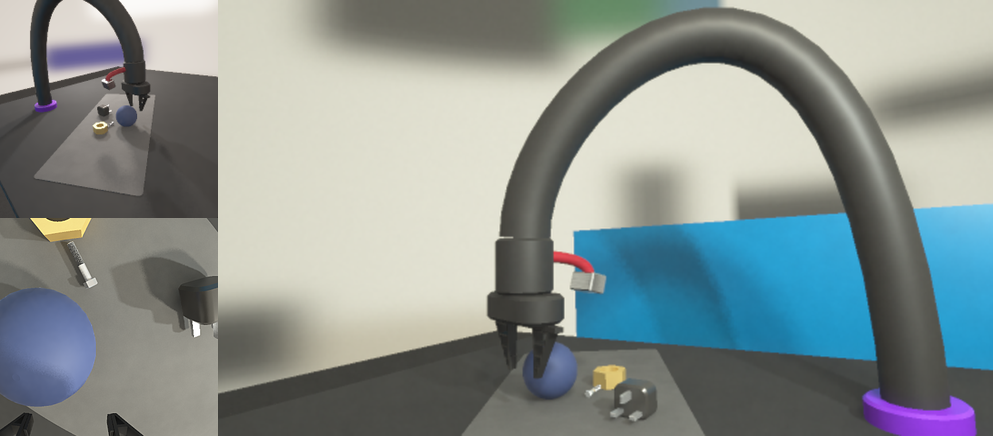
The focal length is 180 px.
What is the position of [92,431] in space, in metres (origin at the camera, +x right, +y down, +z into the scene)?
(-0.013, 0.107, 0.157)

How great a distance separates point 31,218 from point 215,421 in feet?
0.938

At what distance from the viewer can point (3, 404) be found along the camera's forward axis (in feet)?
0.454

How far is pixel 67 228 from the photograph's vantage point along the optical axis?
89mm

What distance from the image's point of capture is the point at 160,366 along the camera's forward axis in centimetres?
14.4

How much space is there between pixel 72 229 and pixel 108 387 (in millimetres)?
122

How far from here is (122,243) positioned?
0.375ft

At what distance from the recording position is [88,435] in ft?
0.518

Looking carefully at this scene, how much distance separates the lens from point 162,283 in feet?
0.412

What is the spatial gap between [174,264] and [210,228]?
0.053 metres

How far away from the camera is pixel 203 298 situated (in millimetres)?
98

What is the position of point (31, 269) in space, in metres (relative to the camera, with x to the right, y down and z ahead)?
(-0.053, -0.042, 0.111)

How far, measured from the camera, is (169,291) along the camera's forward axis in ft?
0.419

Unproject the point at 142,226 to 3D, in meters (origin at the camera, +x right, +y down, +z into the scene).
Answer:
(0.027, -0.073, 0.113)

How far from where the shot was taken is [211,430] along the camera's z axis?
187mm
